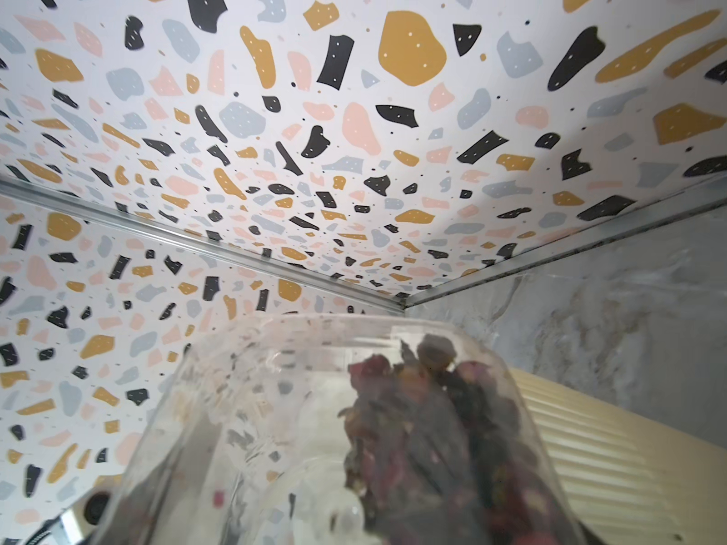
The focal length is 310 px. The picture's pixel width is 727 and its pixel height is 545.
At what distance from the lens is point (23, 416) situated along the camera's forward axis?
0.531 meters

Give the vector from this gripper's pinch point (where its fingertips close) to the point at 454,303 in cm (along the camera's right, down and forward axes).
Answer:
(19.3, 1.0, 55.9)

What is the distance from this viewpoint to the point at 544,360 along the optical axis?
437 millimetres

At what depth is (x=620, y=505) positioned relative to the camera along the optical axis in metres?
0.130

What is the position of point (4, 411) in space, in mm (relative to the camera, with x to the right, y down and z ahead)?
(-675, 244, 521)

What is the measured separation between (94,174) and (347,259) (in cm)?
50.8

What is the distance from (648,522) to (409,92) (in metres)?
0.324

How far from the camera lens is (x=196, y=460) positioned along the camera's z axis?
0.077m

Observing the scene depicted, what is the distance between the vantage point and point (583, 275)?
1.386 ft

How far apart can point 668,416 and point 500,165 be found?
28.3 cm

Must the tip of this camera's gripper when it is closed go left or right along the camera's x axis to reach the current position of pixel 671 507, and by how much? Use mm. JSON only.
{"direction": "right", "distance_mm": 145}

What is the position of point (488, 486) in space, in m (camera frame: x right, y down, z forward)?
(0.030, 0.048, 0.077)

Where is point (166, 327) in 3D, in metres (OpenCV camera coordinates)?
(-0.445, 0.116, 0.653)

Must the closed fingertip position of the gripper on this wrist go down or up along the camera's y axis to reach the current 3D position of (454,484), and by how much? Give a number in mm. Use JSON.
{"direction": "up", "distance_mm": 18}

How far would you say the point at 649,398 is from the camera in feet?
1.080

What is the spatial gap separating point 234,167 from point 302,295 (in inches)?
15.60

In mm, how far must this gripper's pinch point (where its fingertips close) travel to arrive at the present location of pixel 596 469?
115

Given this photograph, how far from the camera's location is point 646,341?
34.4 cm

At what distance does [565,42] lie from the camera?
10.02 inches

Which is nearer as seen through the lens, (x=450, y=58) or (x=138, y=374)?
(x=450, y=58)

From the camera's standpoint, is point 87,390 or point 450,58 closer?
point 450,58

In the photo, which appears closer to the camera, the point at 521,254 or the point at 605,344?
the point at 605,344

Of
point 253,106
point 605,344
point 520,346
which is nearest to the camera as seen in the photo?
point 253,106

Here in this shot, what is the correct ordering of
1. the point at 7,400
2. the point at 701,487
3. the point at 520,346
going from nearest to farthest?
the point at 701,487, the point at 520,346, the point at 7,400

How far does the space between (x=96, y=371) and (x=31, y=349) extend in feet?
0.401

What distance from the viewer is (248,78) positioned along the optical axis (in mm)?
319

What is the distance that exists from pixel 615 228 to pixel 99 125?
2.339 feet
